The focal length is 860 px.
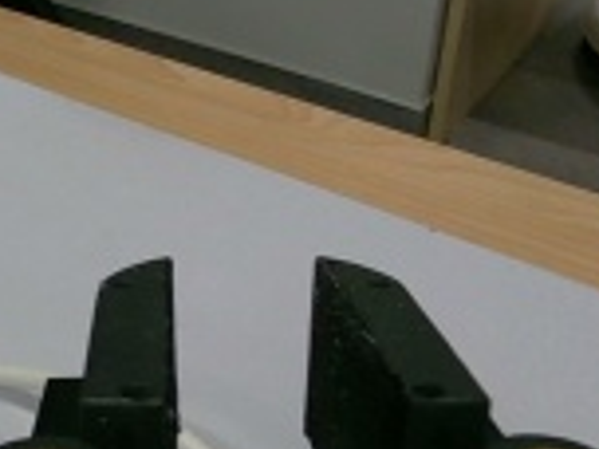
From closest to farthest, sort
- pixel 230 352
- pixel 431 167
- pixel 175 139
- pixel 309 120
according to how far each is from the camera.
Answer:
pixel 230 352 → pixel 175 139 → pixel 431 167 → pixel 309 120

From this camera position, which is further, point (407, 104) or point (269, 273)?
point (407, 104)

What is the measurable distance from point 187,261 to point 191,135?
5.10 inches

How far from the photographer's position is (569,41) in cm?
199.5

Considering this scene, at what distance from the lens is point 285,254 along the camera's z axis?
13.68 inches

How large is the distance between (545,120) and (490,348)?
1466mm

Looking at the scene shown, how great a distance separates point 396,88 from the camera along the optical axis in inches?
61.73

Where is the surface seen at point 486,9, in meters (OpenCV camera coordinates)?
(0.312, -0.367, 1.561)

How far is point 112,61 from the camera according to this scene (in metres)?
0.52

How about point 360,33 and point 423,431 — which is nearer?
point 423,431

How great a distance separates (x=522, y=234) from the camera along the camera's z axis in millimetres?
402

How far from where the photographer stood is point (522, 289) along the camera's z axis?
1.118 ft

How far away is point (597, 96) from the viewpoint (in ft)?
5.88

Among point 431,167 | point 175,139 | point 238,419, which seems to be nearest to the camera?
point 238,419

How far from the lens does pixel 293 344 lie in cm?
30.6

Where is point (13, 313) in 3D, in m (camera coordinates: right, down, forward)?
(-0.107, 0.033, 0.310)

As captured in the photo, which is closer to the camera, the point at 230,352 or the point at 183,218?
the point at 230,352

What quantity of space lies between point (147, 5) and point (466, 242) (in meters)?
1.48

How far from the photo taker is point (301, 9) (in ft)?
5.16

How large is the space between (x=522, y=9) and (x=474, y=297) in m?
1.55

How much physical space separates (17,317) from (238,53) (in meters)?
1.42

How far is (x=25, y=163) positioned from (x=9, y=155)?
10 mm

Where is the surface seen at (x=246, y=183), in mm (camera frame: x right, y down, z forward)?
(-25, -18, 386)
